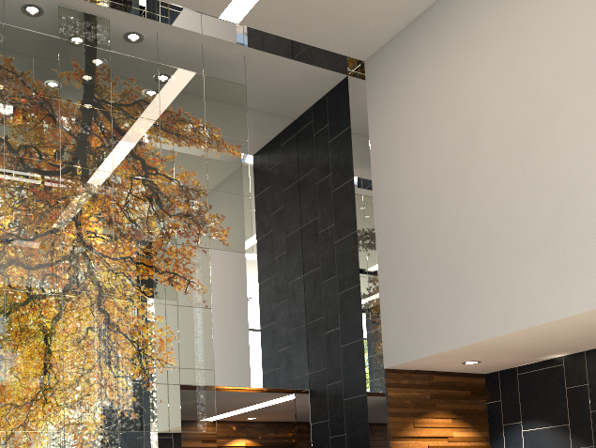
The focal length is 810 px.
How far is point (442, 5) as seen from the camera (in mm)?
7745

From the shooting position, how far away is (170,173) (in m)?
7.63

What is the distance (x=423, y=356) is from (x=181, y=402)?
2.19 m

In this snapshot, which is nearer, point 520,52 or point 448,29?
point 520,52

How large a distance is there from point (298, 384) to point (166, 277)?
221cm

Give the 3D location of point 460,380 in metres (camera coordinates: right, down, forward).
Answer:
(1.65, 1.56, 8.08)

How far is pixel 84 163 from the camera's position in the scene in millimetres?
7222

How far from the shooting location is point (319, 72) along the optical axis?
8.87 metres

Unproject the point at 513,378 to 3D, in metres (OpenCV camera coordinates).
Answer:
(2.15, 1.51, 7.92)

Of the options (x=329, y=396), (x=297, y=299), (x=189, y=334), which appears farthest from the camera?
(x=297, y=299)

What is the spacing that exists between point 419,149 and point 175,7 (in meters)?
2.49

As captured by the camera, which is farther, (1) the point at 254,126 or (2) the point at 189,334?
(1) the point at 254,126

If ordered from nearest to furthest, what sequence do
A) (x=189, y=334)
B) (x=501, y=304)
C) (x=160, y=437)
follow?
(x=501, y=304) < (x=189, y=334) < (x=160, y=437)

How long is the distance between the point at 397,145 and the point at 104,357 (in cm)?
340

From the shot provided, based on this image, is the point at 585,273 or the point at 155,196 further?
the point at 155,196

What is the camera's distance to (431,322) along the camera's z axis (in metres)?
7.16

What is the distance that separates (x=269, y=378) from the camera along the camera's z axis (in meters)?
8.52

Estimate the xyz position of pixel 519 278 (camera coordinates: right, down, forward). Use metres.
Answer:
(1.72, 0.42, 6.35)

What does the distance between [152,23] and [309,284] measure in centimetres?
302

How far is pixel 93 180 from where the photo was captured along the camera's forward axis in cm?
721

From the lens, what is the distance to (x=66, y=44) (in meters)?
7.51

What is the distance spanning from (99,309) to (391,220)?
2.88 meters

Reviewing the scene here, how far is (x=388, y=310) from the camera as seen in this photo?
773 centimetres
